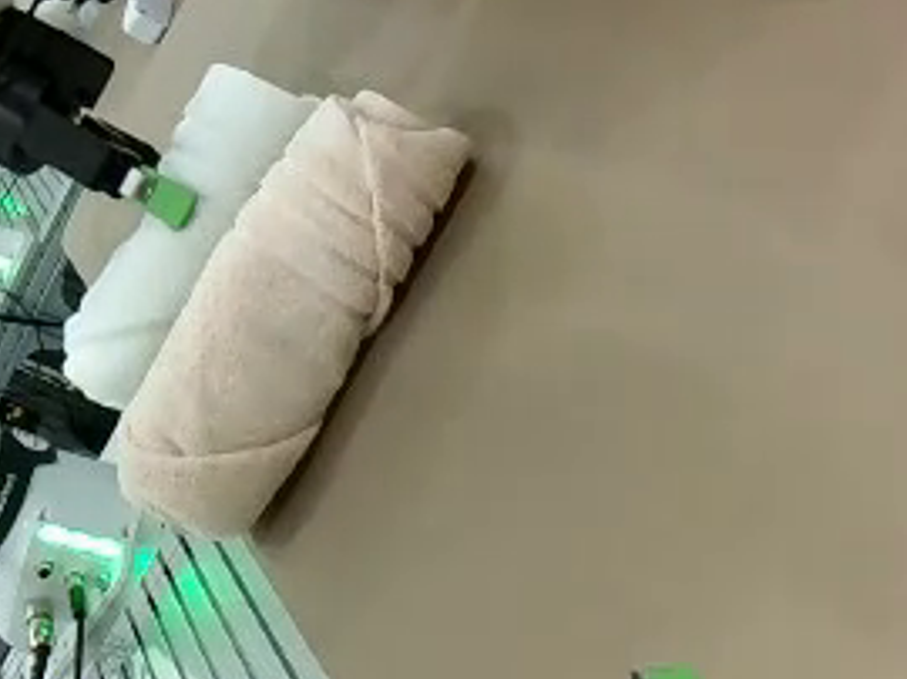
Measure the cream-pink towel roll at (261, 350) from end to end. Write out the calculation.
Physical span ≈ 21.2 cm
Edges: (171, 514), (398, 106)
Span in pixels = sqrt((398 - 171)^2 + (514 - 106)^2) = 467 px
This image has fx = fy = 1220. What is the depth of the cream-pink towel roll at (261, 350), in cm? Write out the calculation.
Distance from the camera = focal length * physical span / span in pixels = 1220 * 21.2 / 467 = 55.4 cm
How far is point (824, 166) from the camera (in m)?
0.36
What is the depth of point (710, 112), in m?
0.42
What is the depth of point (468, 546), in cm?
44.1
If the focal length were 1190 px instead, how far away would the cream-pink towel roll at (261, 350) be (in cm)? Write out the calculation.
Distance from the camera = focal length * physical span / span in pixels = 1190 * 21.2 / 467 = 54.0 cm
